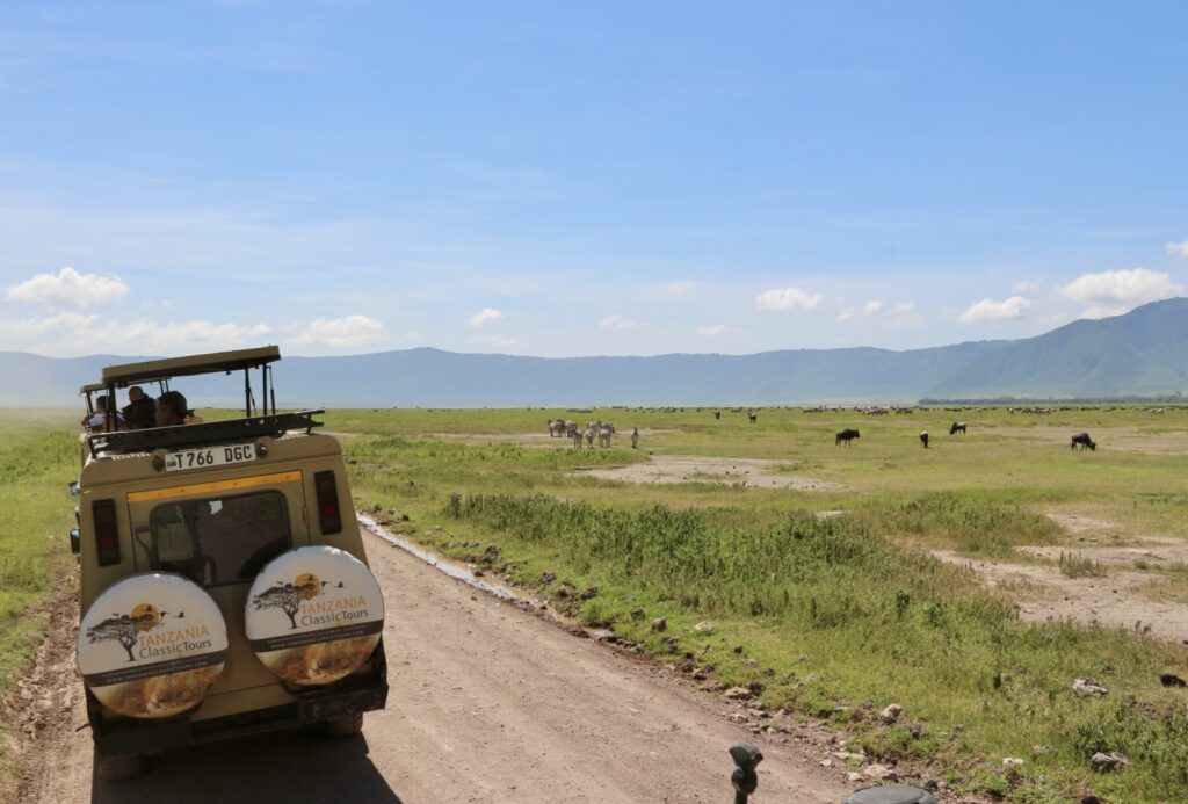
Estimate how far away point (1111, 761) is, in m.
8.89
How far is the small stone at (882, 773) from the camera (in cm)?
924.2
